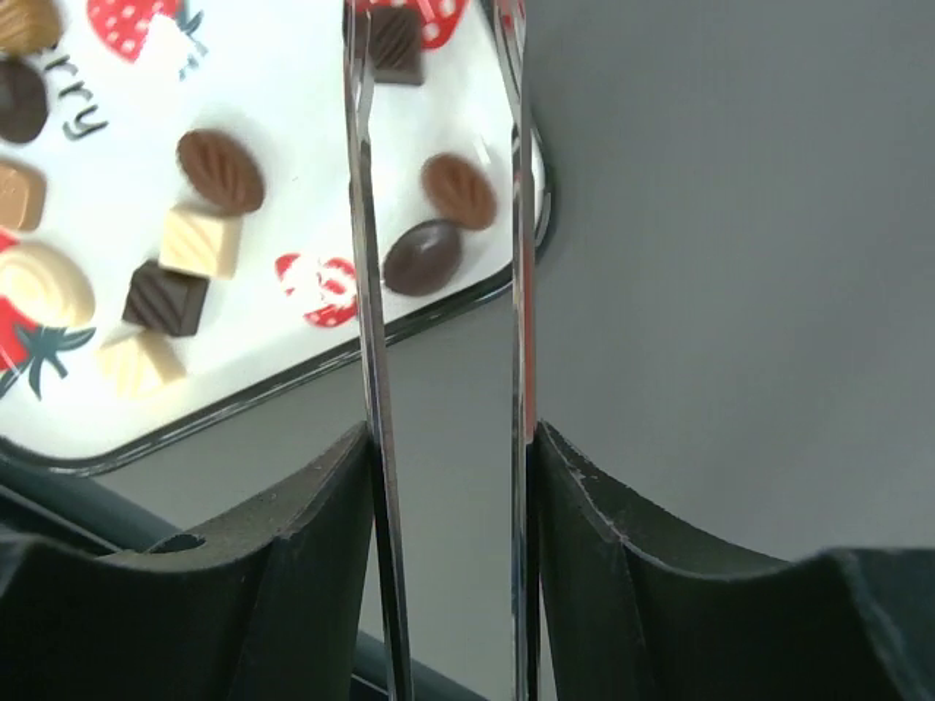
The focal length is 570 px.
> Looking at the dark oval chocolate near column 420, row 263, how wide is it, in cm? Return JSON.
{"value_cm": 2.6}
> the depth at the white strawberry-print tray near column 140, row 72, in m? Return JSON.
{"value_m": 0.220}
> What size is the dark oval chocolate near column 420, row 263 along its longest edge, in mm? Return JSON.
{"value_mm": 36}
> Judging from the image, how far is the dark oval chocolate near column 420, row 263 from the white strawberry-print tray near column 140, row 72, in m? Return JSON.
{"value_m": 0.131}
